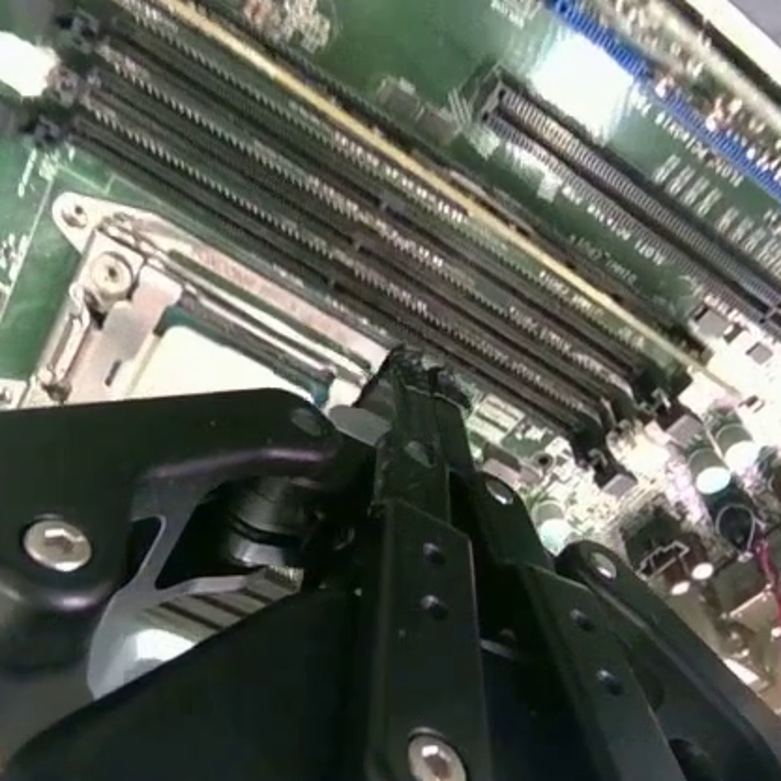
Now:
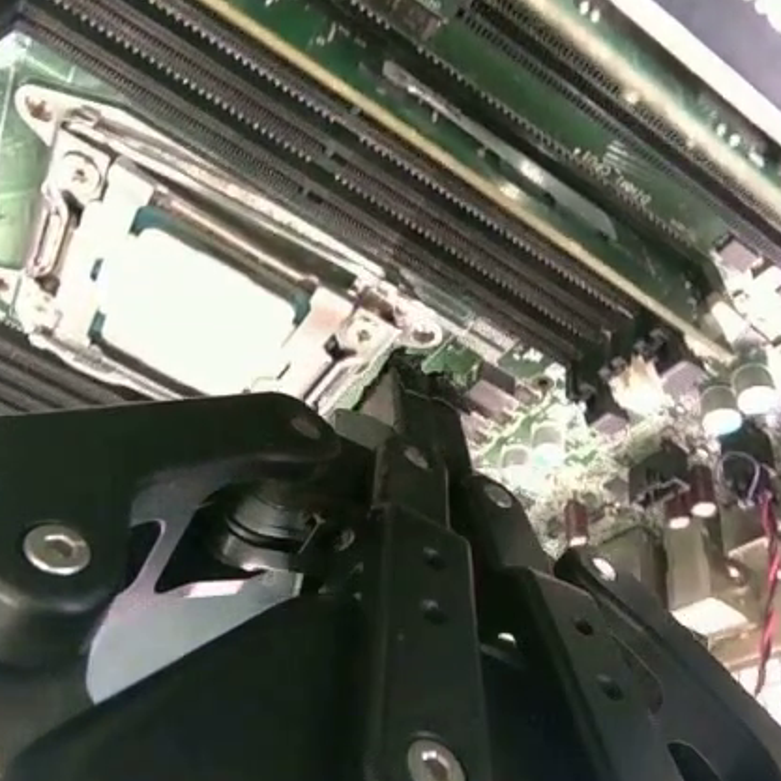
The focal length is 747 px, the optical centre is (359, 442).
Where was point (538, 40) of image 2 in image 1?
[550, 140]
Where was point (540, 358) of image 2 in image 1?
[541, 436]
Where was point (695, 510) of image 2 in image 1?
[695, 573]
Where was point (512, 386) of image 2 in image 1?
[515, 465]
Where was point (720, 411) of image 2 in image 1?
[709, 470]
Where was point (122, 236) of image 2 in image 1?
[146, 337]
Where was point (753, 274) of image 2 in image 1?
[726, 340]
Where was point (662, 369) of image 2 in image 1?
[665, 425]
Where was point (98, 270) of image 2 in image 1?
[115, 374]
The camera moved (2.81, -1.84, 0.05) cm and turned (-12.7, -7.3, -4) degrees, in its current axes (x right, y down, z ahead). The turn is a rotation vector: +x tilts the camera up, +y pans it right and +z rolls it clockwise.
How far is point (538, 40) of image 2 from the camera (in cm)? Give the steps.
Match in image 1: (550, 140)
Lens distortion: small
With the camera's turn undone = (550, 140) rotated by (12.7, 7.3, 4) degrees = (720, -76)
Parallax in x = 720 − 538 = 182 px
Pixels from centre = 720 − 359 = 361 px
Depth = (focal length × move right − pixels from centre × move ahead) / parallax = (747 × 2.81 − 361 × 0.05) / 182 = (2099.07 − 18.05) / 182 = 2081.02 / 182 = 11.4 cm
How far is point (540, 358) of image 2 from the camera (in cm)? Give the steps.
Match in image 1: (541, 436)
Lens distortion: small
With the camera's turn undone = (541, 436) rotated by (12.7, 7.3, 4) degrees = (658, 281)
Parallax in x = 658 − 540 = 118 px
Pixels from centre = 658 − 359 = 299 px
Depth = (focal length × move right − pixels from centre × move ahead) / parallax = (747 × 2.81 − 299 × 0.05) / 118 = (2099.07 − 14.95) / 118 = 2084.12 / 118 = 17.7 cm
